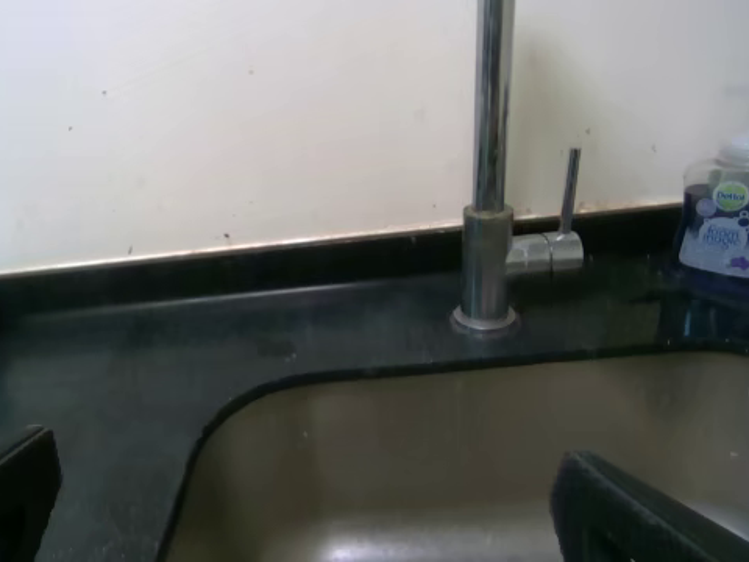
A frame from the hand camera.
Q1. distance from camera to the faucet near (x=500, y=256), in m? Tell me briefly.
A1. Approximately 0.375 m.

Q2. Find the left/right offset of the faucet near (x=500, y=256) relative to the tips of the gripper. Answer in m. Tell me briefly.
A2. From here, 0.125 m right.

